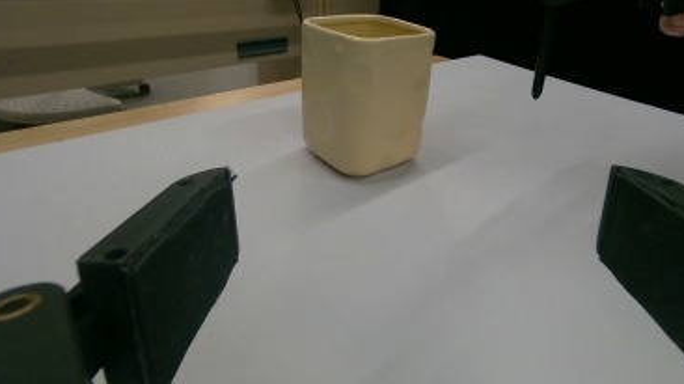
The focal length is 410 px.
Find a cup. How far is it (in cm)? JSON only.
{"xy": [366, 92], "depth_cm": 27.6}
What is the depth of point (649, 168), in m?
0.37
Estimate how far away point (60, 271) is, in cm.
21.4
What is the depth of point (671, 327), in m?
0.07
